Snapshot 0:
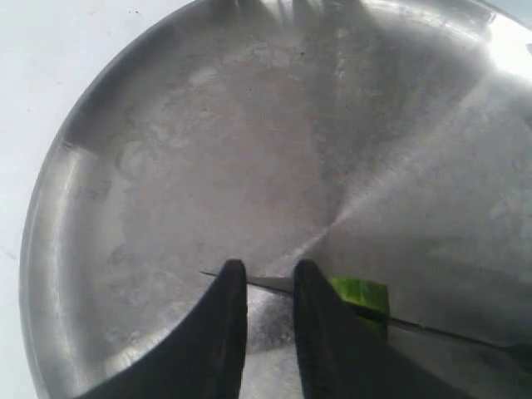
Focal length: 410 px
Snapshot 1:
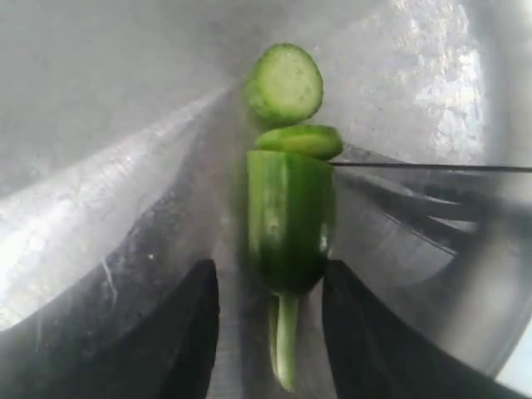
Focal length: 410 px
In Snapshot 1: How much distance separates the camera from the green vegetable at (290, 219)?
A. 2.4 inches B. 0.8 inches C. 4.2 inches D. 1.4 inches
C
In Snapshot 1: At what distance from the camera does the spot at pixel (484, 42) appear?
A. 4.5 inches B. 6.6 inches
B
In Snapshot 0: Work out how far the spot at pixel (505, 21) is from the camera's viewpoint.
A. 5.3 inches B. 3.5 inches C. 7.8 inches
C
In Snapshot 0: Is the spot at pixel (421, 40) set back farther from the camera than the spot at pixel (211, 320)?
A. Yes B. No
A
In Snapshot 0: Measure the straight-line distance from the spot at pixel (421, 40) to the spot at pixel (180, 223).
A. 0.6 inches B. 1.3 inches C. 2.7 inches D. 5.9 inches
D
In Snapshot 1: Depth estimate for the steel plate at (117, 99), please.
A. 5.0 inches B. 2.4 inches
A
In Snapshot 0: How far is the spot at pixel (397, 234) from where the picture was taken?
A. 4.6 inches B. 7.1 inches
B
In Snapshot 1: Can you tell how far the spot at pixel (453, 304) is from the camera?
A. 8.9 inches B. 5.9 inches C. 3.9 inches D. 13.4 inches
B
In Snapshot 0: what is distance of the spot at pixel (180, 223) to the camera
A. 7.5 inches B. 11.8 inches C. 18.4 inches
A
